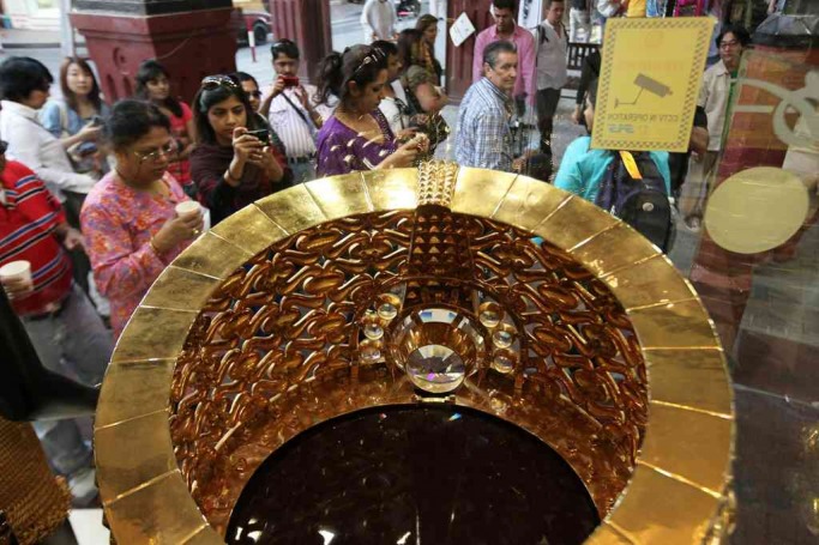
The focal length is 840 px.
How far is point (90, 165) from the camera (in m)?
4.267
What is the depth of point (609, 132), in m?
2.994
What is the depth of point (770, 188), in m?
3.314
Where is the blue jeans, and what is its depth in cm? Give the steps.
Pixel: (71, 359)
Edge pixels: (64, 474), (76, 285)
Size in the image = sqrt((76 - 64)^2 + (474 - 285)^2) = 189 px
True size ≈ 79.2 cm
Depth = focal length * true size / size in the image = 840 * 79.2 / 189 = 352.0 cm
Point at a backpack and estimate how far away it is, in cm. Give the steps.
Pixel: (638, 197)
Edge pixels: (614, 156), (668, 248)
Size in the image = sqrt((668 - 614)^2 + (248 - 156)^2) = 107 px
True size ≈ 41.8 cm
Depth = focal length * true size / size in the image = 840 * 41.8 / 107 = 328.1 cm
